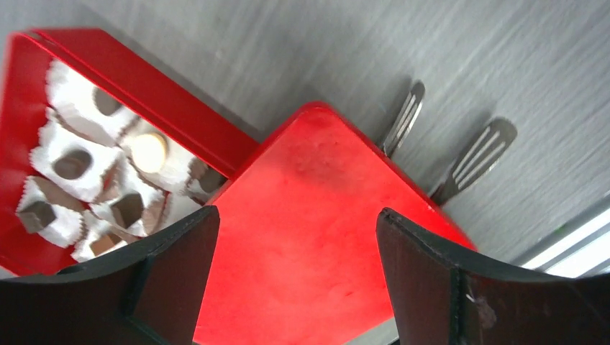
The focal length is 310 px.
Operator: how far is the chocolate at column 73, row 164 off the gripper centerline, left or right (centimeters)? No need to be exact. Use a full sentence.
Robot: The lateral shift required before the jaws line up with the chocolate at column 73, row 164 is 21 centimeters left.
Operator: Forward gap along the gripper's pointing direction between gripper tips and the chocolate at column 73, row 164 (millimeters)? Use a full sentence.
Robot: Only counting the approach direction, the chocolate at column 73, row 164 is forward of the fingertip plane by 114 millimeters.
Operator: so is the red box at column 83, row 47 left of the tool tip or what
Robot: yes
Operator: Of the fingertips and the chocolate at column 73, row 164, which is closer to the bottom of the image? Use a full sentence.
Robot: The fingertips are nearer the bottom of the image than the chocolate at column 73, row 164.
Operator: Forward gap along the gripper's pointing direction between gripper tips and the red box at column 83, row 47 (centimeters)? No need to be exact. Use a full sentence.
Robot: To be level with the red box at column 83, row 47, the gripper must still advance 13 centimeters.
